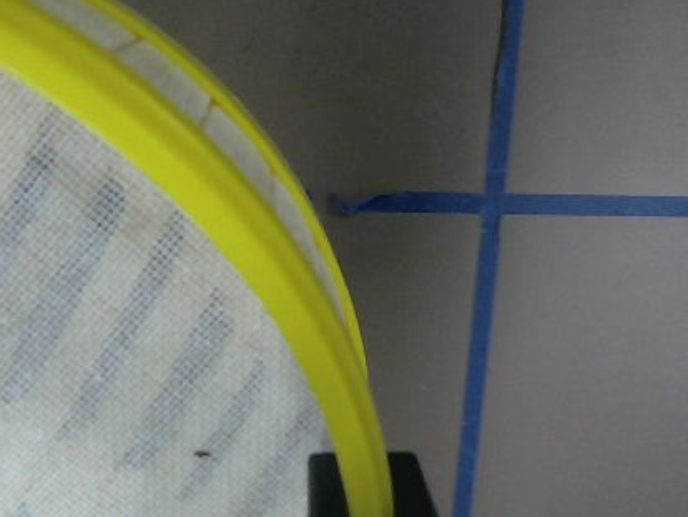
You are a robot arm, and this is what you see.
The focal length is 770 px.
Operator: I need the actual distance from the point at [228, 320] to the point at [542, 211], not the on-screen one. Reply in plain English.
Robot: Roughly 9.5 inches.
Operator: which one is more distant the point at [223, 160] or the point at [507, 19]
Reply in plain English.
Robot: The point at [507, 19] is further.
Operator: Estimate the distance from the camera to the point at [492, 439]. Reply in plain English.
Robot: It's 15.7 inches away.
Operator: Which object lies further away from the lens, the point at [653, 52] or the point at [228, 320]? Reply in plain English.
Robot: The point at [653, 52] lies farther out.
